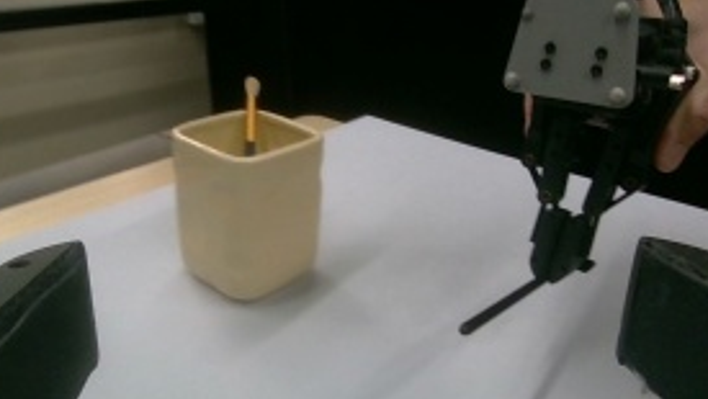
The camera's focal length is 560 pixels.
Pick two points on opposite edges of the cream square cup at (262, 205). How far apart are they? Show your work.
Actual size ≈ 9.9 cm
Edge pixels: (176, 205), (320, 205)
Size in pixels = 320 - 176 = 144 px
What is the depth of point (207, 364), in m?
0.334
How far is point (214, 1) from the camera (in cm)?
145.1
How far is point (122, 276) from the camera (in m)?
0.409
